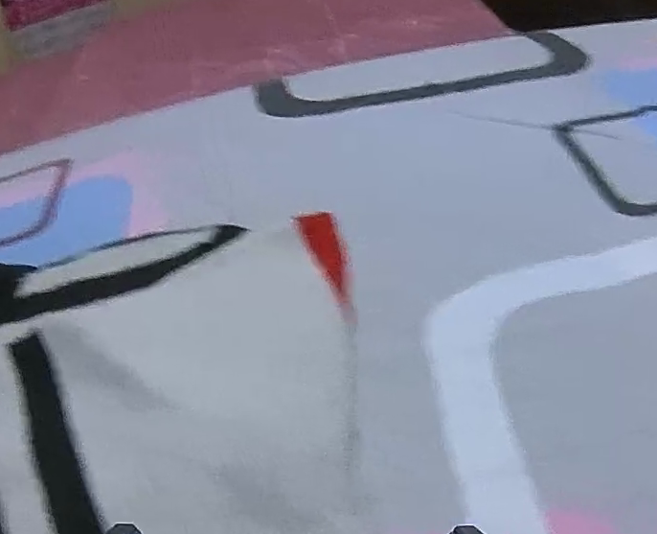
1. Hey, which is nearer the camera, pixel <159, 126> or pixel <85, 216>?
pixel <85, 216>
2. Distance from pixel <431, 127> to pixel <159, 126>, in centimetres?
roughly 21.6 centimetres
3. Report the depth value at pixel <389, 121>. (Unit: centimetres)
roughly 47.7 centimetres
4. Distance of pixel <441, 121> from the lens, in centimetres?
roughly 46.6 centimetres
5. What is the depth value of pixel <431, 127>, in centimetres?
roughly 46.3 centimetres
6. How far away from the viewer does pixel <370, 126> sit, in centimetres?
roughly 47.6 centimetres
